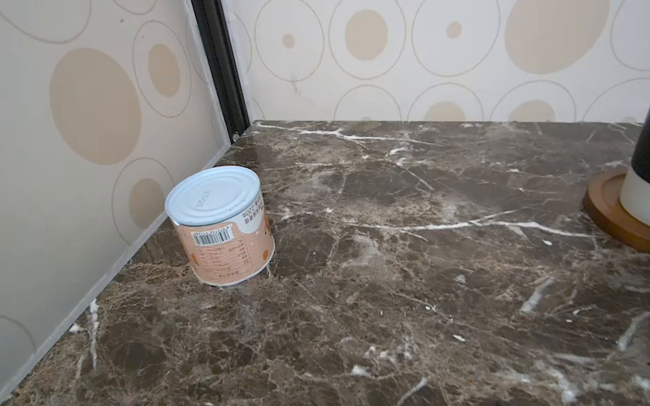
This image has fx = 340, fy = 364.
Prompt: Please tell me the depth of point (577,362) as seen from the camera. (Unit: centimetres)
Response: I'd estimate 20.3 cm.

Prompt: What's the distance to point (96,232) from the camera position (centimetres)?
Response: 35.3 cm or so.

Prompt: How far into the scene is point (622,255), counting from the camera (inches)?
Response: Maybe 10.4 in.

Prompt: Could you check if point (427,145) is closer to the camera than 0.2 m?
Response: no

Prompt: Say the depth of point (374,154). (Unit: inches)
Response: Its depth is about 16.6 in.

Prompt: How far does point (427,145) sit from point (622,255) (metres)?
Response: About 0.218 m.

